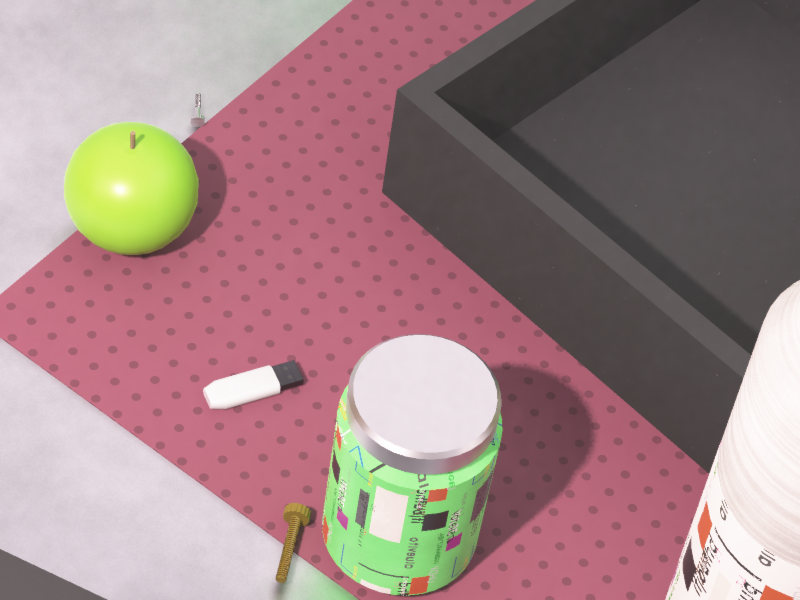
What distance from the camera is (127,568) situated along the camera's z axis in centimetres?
110.1

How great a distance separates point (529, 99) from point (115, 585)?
344 millimetres

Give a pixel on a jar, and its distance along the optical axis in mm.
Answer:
(412, 464), 1025 mm

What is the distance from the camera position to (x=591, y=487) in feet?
3.78

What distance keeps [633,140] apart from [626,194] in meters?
0.04

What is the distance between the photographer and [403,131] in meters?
1.20

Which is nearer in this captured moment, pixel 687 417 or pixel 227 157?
pixel 687 417

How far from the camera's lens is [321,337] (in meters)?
1.19

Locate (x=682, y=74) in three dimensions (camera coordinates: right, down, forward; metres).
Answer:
(0.148, -0.118, 1.315)

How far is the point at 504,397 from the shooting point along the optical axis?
1.18 meters

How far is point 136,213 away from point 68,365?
77 mm

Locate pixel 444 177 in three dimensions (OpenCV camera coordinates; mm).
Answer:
(21, -58, 1198)

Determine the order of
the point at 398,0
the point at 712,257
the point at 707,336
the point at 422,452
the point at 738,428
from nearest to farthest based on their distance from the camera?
the point at 738,428, the point at 422,452, the point at 707,336, the point at 712,257, the point at 398,0

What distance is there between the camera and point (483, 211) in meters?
1.19

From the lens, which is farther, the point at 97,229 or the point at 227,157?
the point at 227,157

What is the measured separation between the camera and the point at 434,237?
1.23 meters

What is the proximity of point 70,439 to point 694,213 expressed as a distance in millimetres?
336

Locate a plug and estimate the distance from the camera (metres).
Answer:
(252, 385), 1.158 metres

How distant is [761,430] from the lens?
0.92 meters
